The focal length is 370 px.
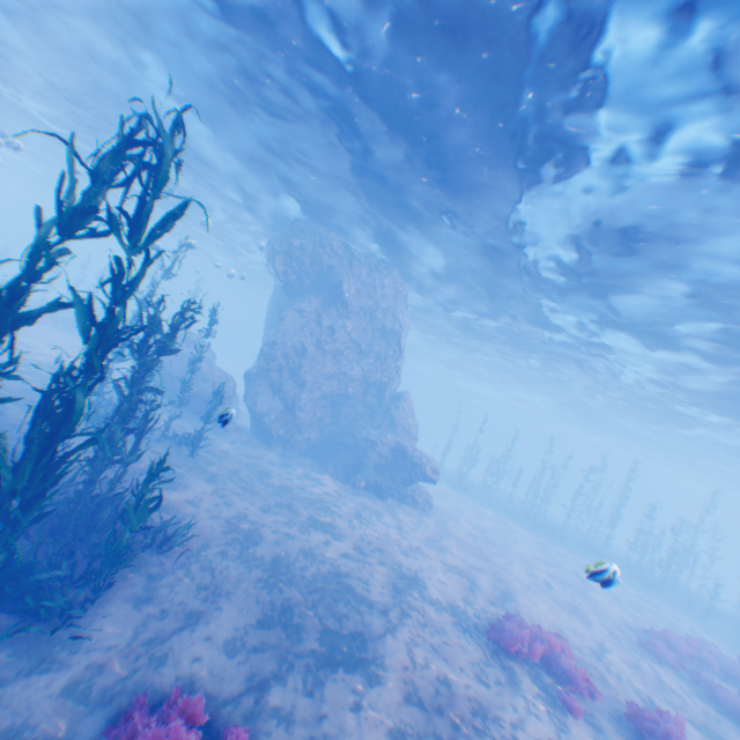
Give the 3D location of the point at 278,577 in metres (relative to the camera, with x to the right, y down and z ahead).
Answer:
(-2.24, 5.05, 9.00)

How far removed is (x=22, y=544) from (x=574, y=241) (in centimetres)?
1745

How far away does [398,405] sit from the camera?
76.8ft

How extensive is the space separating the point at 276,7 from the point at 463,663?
1639 cm

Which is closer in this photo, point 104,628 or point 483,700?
point 104,628

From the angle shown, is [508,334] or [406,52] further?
[508,334]

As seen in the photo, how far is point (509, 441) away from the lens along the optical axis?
117 ft

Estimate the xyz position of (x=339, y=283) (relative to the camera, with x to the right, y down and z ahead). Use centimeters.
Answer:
(-178, -501, 2152)

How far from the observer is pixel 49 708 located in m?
5.21

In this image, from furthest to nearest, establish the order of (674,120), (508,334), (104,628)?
(508,334) → (674,120) → (104,628)

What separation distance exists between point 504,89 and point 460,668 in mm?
13362

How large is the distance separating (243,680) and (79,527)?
4.81m

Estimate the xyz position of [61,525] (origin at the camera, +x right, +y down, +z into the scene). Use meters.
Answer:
(-6.41, 3.23, 7.70)

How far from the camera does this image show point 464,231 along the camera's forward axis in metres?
15.9

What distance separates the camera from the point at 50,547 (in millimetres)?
7234

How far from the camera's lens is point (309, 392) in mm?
20359

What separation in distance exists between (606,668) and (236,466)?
1388 cm

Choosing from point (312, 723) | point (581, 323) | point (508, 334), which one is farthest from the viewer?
point (508, 334)

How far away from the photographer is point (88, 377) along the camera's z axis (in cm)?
606

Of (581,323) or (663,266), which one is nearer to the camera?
(663,266)

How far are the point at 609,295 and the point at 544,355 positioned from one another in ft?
41.4

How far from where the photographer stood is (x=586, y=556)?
28250 millimetres

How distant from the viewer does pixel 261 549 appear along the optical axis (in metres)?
9.80
